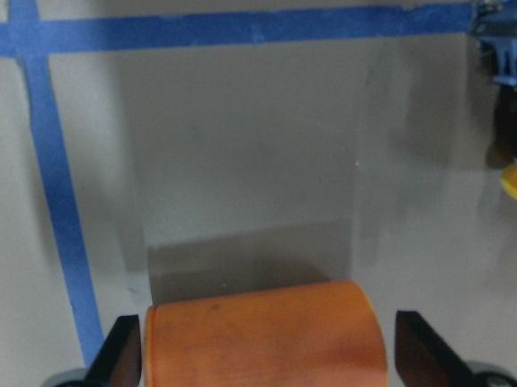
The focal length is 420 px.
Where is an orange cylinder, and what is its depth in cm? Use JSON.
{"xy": [306, 335], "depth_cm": 14.0}
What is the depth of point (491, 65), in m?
0.148
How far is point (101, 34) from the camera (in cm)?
13.1
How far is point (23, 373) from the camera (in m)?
0.175
